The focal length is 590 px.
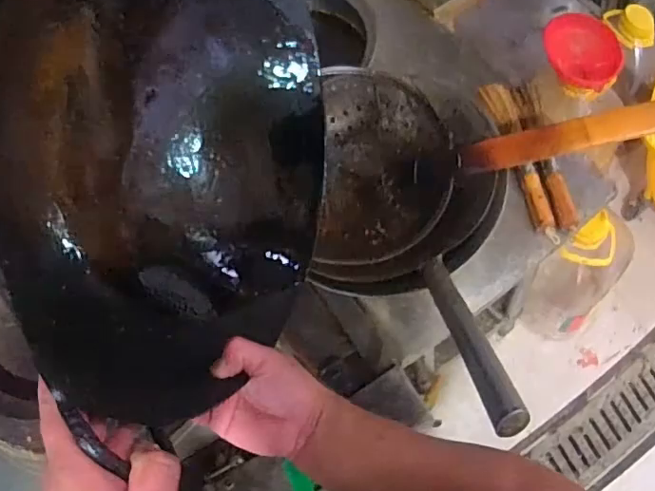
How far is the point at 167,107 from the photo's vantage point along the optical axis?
17.12 inches

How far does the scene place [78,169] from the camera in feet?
1.209

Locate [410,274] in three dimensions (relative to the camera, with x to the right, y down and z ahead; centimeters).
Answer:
(8.9, 3.1, 61.8)

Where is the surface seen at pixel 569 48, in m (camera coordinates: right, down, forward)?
(0.545, -0.412, 1.145)

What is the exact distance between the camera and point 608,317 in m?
1.390

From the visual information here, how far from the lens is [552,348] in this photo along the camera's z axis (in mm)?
1412

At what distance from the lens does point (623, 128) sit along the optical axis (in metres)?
0.556

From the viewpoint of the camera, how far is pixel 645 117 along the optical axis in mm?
545

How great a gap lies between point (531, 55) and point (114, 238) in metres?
1.409

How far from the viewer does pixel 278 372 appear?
0.449 meters

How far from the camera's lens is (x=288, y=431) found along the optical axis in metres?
0.445

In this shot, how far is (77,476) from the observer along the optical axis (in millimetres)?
241

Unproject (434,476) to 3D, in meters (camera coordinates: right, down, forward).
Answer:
(0.086, 0.169, 0.409)
